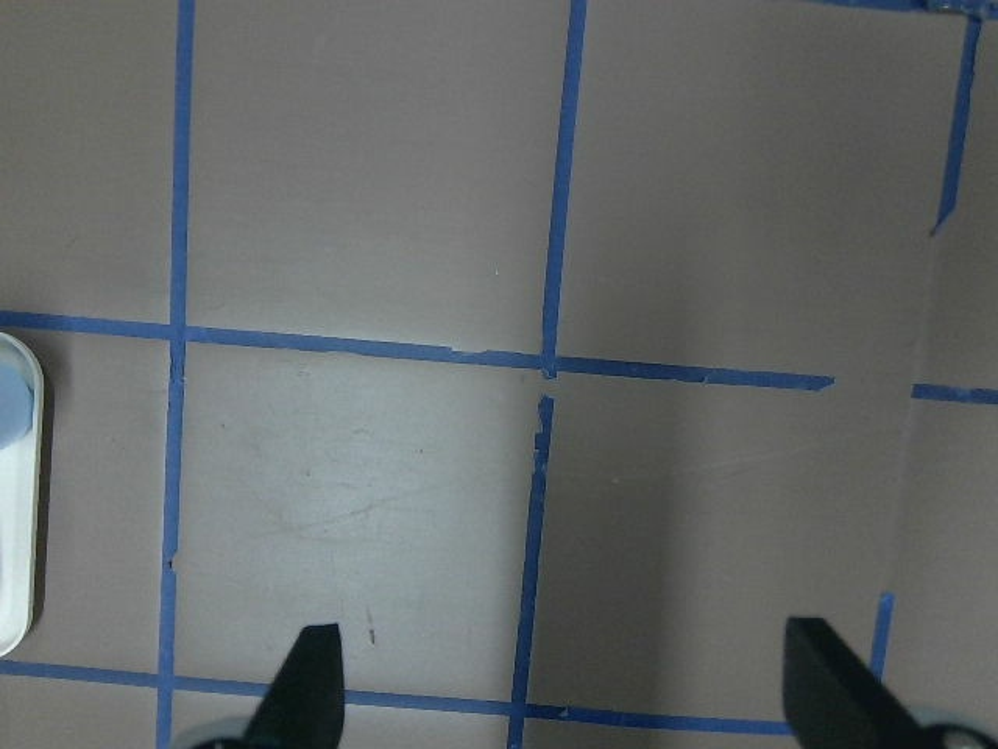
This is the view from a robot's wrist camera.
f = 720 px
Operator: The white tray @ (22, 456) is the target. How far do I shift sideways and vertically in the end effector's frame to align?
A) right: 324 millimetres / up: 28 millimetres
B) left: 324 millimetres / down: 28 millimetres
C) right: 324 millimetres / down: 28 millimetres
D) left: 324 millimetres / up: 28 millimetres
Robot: B) left: 324 millimetres / down: 28 millimetres
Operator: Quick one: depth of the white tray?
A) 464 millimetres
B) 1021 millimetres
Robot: A) 464 millimetres
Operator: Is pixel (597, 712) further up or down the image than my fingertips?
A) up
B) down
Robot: B) down
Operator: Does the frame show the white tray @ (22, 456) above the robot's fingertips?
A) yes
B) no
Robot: A) yes
